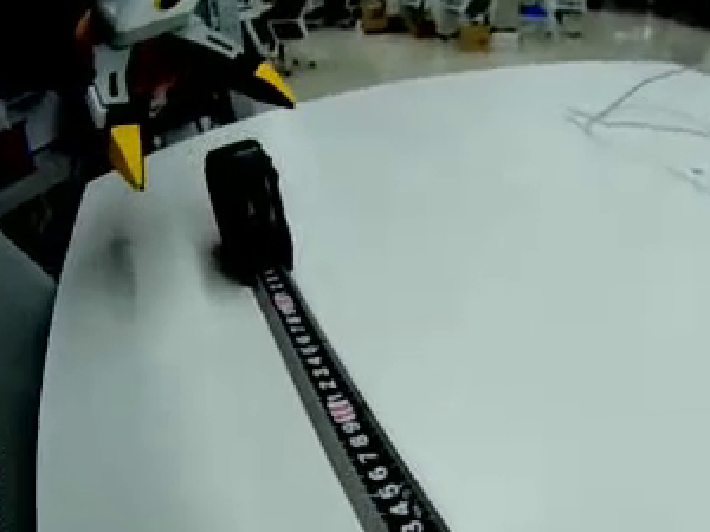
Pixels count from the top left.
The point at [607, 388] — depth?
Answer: 221 millimeters.
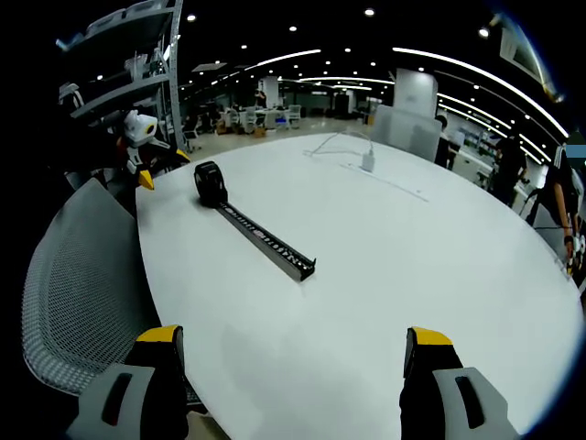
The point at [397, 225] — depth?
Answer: 305 millimeters.
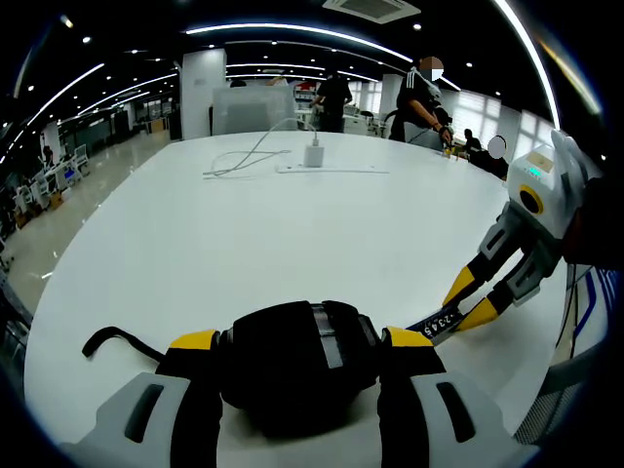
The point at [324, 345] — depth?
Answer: 75 millimeters.
